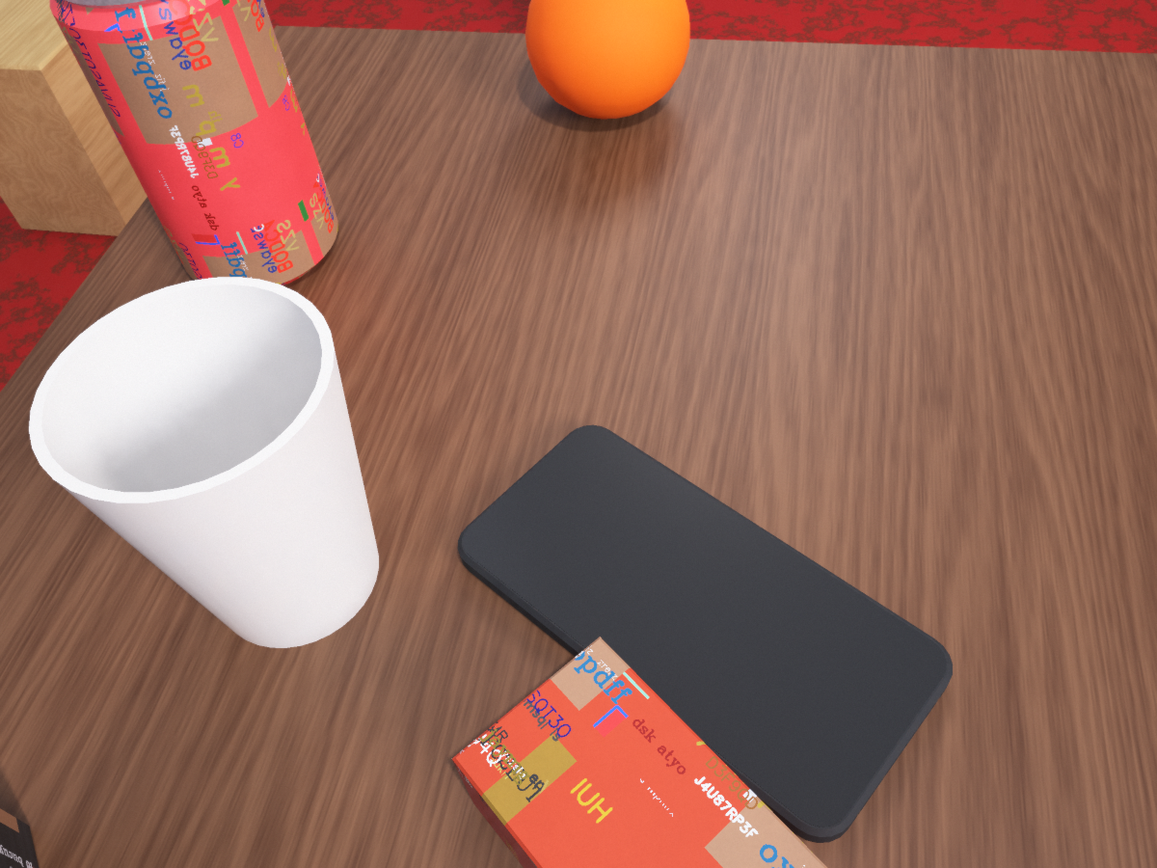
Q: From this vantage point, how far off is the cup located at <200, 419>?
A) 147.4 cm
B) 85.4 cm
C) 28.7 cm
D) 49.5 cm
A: C)
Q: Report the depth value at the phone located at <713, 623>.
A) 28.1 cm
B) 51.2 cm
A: A)
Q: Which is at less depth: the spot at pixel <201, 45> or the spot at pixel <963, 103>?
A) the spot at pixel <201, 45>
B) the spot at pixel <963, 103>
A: A)
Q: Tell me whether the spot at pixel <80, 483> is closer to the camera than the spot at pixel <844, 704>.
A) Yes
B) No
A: A)
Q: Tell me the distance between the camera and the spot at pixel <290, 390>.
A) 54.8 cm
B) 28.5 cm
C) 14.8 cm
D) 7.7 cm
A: B)
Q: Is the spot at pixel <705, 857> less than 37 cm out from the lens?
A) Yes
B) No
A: A)
